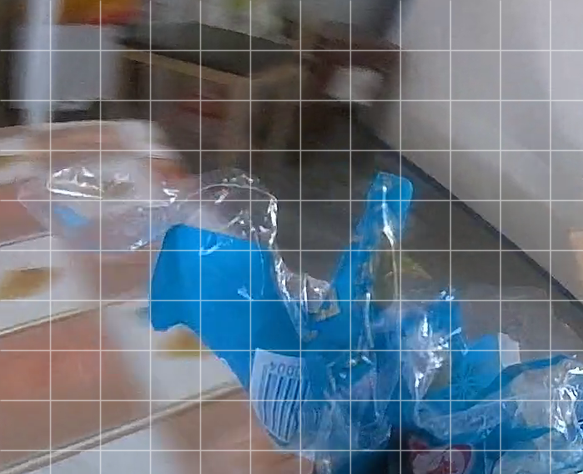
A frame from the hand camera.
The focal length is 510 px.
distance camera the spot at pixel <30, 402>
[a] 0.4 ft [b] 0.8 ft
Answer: b
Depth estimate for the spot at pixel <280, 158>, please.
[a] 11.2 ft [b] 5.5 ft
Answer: b
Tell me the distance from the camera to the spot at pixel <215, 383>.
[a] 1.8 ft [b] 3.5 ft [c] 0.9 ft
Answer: c
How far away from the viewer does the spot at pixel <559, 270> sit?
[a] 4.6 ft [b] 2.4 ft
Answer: a
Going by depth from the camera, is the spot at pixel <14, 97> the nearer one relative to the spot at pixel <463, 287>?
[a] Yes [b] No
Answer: b
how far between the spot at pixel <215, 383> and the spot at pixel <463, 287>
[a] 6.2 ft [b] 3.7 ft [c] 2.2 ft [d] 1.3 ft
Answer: b
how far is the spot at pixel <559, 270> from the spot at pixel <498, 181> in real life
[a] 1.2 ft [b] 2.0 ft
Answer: a
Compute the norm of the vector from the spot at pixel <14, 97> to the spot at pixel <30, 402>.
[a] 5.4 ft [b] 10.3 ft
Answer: a
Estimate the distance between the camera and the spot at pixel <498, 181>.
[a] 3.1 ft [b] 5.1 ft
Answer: b
